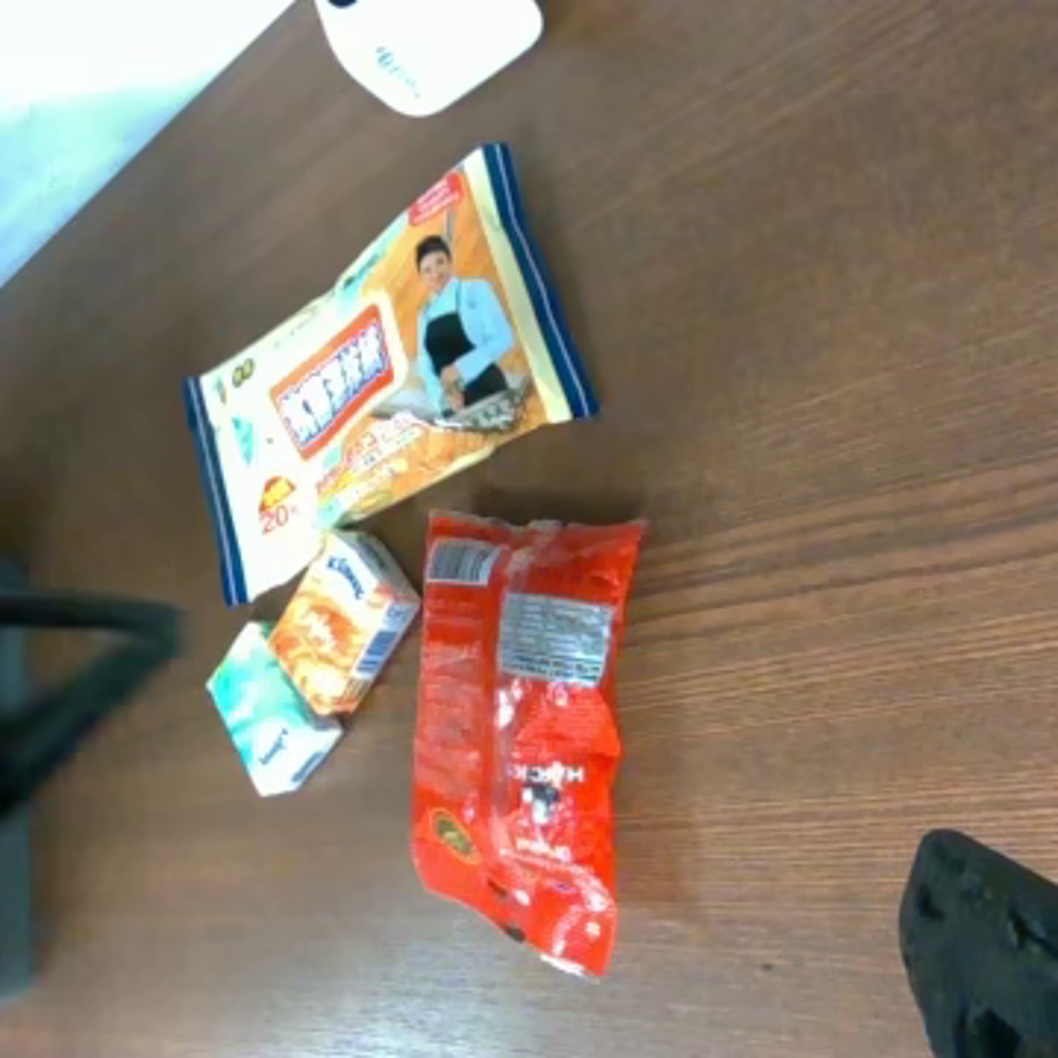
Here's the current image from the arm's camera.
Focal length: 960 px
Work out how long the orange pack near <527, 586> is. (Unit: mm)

Roughly 162 millimetres at its longest.

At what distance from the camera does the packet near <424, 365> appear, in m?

About 0.418 metres.

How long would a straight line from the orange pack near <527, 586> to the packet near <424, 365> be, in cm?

I'd say 11.4 centimetres.

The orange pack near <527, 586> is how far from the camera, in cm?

36.7 centimetres from the camera.

